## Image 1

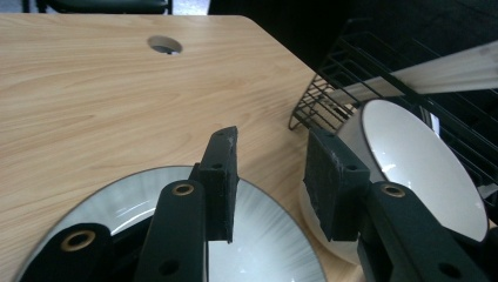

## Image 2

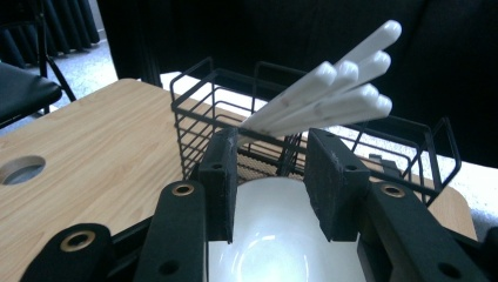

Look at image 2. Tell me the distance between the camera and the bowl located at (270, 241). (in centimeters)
Roughly 18.0 centimetres

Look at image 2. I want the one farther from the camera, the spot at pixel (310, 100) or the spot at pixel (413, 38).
The spot at pixel (413, 38)

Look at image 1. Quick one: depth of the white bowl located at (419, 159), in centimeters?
Roughly 21.1 centimetres

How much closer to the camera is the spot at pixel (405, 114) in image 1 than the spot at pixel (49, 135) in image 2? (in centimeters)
15.0 centimetres

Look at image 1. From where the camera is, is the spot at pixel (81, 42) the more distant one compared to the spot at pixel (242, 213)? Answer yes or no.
Yes

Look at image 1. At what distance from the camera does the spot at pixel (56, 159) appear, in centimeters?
Roughly 20.6 centimetres

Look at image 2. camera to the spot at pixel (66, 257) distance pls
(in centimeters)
Roughly 4.9 centimetres

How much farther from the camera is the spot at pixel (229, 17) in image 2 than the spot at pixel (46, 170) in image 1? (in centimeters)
98.6 centimetres

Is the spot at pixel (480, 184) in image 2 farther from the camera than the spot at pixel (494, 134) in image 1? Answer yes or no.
Yes

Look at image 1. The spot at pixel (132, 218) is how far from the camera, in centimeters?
Roughly 17.8 centimetres

